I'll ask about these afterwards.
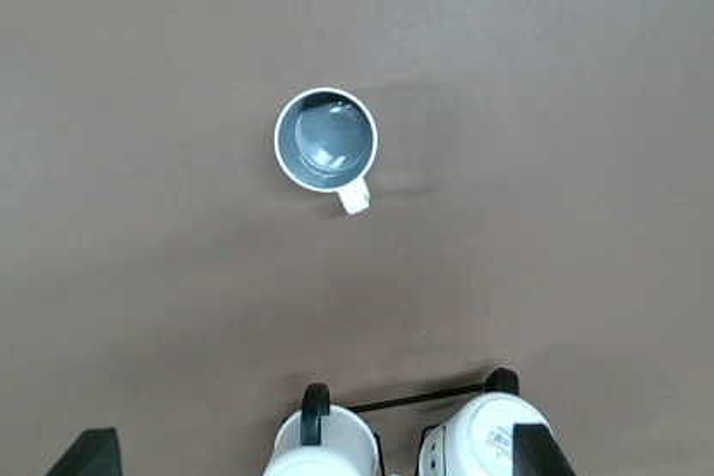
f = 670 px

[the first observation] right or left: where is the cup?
right
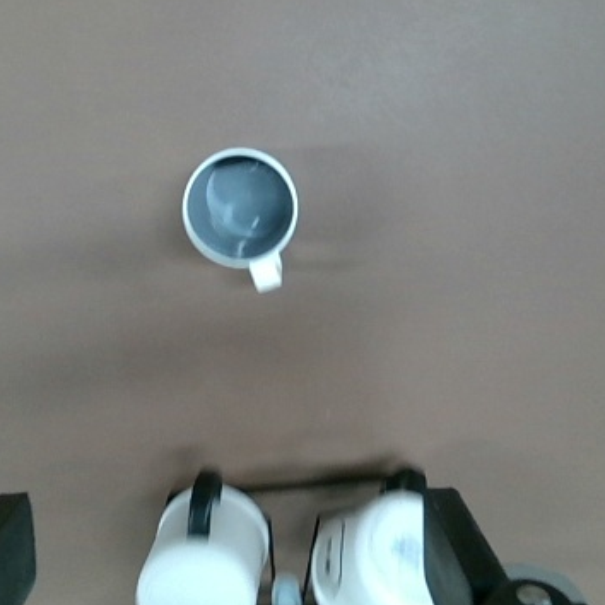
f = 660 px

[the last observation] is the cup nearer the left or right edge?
left
